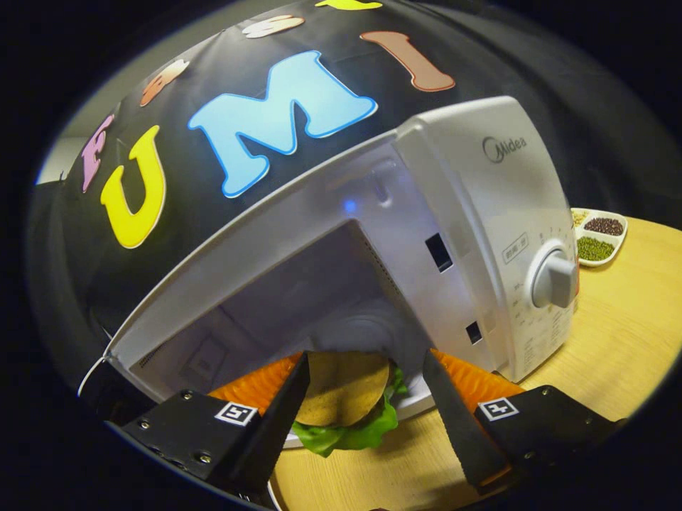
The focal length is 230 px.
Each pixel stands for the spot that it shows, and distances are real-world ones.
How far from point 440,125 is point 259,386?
156 mm

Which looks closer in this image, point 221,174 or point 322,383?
point 322,383

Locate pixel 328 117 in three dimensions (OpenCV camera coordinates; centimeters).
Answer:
(-3.3, -31.3, 38.4)

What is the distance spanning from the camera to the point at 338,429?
0.122 m

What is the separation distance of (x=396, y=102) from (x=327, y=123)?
0.153 metres

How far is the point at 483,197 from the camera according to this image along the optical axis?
3.07 inches

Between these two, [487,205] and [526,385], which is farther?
[526,385]

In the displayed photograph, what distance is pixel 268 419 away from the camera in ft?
0.221

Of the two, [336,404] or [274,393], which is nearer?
[274,393]

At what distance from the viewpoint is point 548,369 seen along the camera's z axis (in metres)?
0.120

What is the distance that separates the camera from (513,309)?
0.314 ft

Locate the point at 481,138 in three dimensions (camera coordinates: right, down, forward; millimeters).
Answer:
(55, -56, 70)

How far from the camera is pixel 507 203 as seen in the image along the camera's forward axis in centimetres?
7.9

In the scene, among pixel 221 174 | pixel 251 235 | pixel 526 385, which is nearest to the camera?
pixel 251 235

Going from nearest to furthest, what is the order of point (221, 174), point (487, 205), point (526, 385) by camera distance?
point (487, 205)
point (526, 385)
point (221, 174)

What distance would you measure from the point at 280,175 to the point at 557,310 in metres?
0.472

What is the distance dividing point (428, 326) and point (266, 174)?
43.0 cm

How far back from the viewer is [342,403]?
5.62 inches

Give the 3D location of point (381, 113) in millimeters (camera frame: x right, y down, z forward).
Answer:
(70, -329, 379)

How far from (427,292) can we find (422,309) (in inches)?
0.47

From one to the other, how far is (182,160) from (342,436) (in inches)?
24.76

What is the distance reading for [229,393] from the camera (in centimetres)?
8.3

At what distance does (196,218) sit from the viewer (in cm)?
44.6
